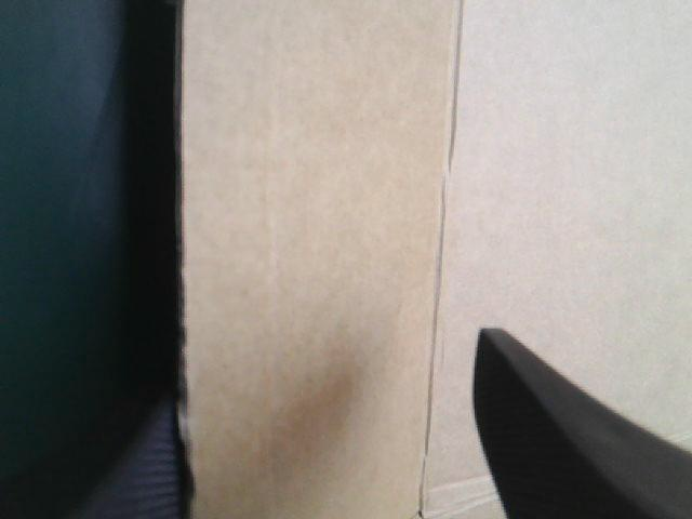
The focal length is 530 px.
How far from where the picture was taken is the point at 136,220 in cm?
12.7

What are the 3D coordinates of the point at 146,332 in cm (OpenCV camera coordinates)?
(-4.8, 2.4, 13.1)

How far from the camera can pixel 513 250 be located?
0.182 metres

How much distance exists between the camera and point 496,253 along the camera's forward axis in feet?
0.586

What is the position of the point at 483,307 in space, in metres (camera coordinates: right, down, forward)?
(0.047, 0.025, 0.179)

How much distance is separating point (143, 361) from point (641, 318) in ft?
0.622

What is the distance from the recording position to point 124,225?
12.7cm

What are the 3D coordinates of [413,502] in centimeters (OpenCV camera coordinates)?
(2.3, 8.8, 17.5)

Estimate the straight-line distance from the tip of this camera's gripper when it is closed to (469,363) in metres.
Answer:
0.074

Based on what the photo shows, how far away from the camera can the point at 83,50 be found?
11.9 cm

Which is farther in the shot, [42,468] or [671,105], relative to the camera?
[671,105]

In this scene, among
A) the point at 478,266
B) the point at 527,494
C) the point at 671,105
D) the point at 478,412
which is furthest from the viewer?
the point at 671,105

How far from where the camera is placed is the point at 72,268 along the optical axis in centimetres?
12.3

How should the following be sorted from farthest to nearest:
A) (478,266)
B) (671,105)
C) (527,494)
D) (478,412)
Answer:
(671,105)
(478,266)
(478,412)
(527,494)

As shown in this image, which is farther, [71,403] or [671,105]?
[671,105]

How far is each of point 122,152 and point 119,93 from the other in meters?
0.013

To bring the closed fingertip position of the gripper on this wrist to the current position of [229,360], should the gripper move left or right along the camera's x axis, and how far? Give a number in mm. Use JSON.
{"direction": "left", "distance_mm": 23}

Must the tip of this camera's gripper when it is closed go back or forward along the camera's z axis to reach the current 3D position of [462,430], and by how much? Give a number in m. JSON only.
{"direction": "forward", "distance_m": 0.062}

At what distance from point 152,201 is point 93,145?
0.70 inches

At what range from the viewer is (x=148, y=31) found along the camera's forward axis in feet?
0.405

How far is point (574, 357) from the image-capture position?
0.202m

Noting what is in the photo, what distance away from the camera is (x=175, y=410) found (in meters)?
0.090

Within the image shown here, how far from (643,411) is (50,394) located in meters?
0.221

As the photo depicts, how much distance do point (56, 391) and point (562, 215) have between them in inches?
6.44

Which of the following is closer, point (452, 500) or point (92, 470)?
point (92, 470)

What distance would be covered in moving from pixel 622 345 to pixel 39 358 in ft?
0.663

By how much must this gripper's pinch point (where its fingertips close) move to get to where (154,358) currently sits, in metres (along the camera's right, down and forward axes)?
(-0.048, 0.000, 0.013)
